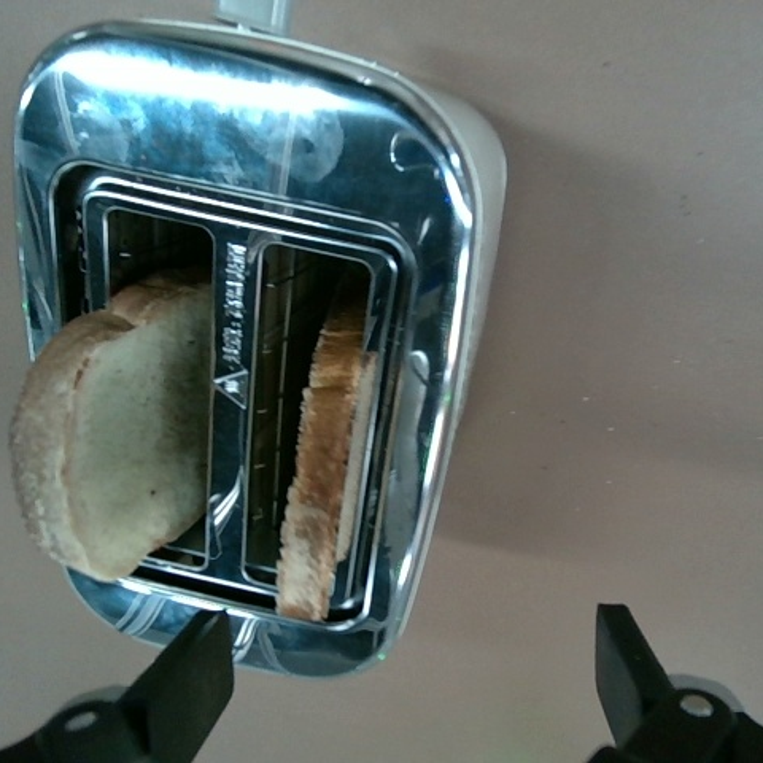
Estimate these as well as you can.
Judged from the camera's view, is the sentence 'the toaster is not on the gripper's left' true or false? -> False
If the gripper visits the toaster and then comes home, is the outward part of the trip rightward as seen from the wrist camera? -> No
